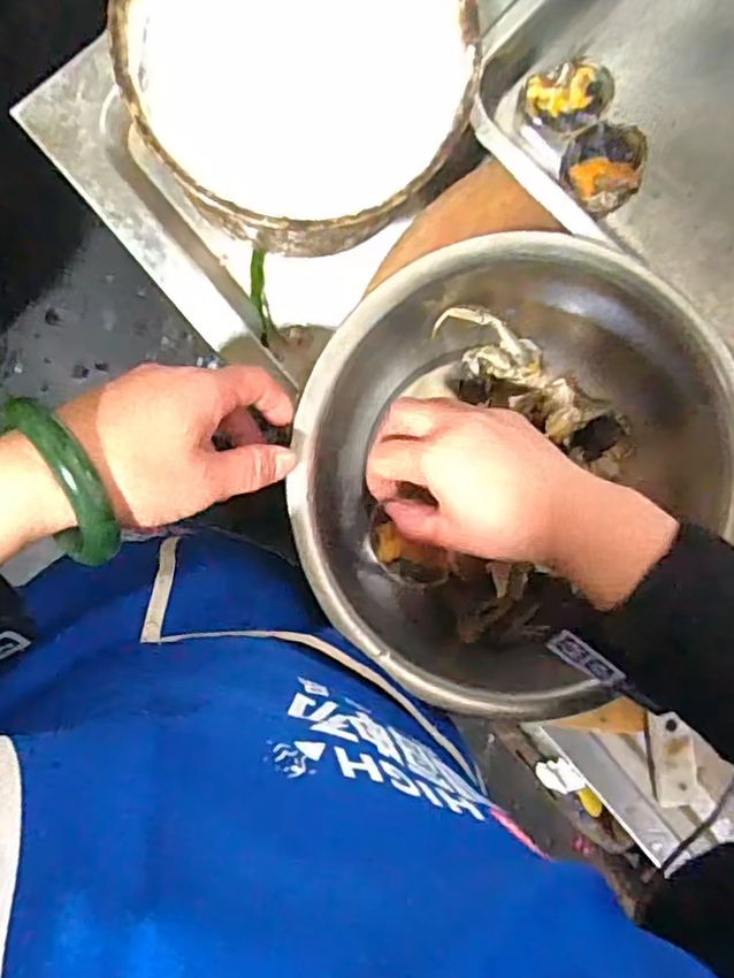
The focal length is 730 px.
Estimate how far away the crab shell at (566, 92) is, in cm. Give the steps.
Opposite edges: (519, 95), (614, 95)
Actual size ≈ 6.2 cm
Size in the image = 614 − 519 = 95 px
Distance = focal length × actual size ÷ size in the image = 730 × 6.2 ÷ 95 = 47.6 cm
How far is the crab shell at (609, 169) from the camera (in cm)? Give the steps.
Opposite edges: (601, 120), (601, 218)
Actual size ≈ 6.5 cm
Size in the image = 218 − 120 = 98 px
Distance = focal length × actual size ÷ size in the image = 730 × 6.5 ÷ 98 = 48.4 cm
